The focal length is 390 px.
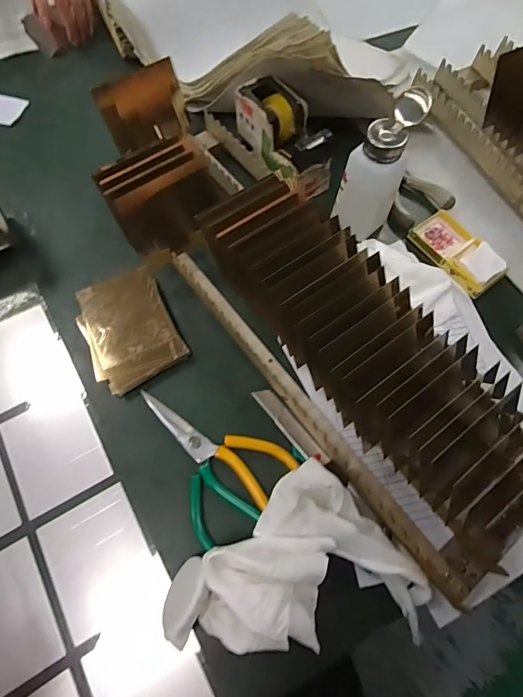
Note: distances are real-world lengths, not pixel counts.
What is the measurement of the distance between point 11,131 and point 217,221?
0.39 meters

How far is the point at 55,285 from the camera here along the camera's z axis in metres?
0.45

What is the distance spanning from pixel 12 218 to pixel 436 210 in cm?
51.6

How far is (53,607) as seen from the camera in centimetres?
32.5

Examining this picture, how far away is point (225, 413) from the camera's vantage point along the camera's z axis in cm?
39.0

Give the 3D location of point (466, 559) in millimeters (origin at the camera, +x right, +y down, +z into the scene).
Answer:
(172, 176, 327)

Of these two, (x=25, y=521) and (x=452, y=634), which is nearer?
(x=25, y=521)

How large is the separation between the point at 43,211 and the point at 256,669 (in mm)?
528

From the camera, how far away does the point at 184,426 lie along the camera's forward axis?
1.246ft

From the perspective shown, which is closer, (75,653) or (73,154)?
(75,653)

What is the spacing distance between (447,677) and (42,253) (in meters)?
1.17

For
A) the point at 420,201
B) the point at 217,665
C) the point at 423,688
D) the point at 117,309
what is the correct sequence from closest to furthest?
the point at 217,665 → the point at 117,309 → the point at 420,201 → the point at 423,688

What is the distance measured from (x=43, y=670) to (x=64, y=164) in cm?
54.0

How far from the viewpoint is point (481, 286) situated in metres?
0.43

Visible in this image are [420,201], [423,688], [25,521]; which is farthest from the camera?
[423,688]

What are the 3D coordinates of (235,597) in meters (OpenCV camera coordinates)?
(-0.019, 0.189, 0.296)

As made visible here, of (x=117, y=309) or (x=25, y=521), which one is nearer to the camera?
(x=25, y=521)

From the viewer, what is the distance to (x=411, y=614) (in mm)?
325

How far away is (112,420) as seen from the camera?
38.6cm

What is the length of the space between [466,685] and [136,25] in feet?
4.60

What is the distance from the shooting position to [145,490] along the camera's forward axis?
14.22 inches

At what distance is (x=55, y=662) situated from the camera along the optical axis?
0.31 meters

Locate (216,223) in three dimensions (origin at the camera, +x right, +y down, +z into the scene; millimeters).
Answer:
(-42, -116, 363)
